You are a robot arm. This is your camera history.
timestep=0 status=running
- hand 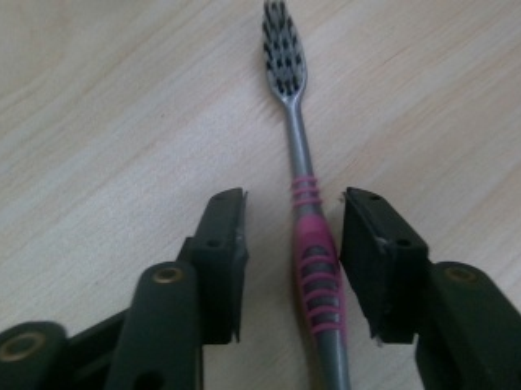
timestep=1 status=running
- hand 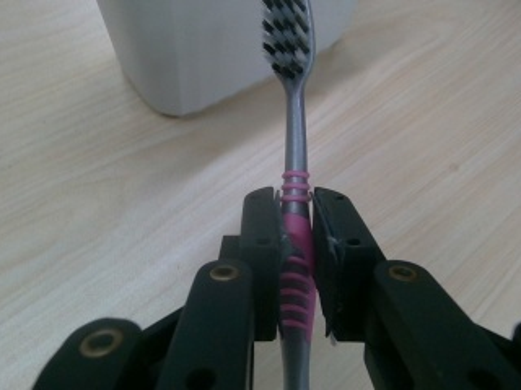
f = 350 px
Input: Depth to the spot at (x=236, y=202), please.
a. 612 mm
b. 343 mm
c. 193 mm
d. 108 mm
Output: c
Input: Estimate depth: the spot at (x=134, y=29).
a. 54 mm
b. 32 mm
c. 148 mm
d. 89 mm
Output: c
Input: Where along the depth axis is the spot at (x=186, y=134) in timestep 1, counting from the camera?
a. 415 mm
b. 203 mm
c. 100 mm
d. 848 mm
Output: b
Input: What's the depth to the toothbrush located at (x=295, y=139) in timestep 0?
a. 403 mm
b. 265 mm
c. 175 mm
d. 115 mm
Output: d
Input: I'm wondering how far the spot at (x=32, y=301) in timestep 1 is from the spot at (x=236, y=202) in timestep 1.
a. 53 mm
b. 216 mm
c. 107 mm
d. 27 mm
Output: c
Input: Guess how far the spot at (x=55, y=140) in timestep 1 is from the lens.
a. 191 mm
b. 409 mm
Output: a
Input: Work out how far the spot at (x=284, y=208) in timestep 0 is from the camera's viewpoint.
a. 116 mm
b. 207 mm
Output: a
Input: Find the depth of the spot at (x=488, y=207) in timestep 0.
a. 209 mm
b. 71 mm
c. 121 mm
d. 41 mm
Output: c
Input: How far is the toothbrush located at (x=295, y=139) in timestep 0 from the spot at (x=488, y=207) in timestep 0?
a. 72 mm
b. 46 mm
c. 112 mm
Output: a
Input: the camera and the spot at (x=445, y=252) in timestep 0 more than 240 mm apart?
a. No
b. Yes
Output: a
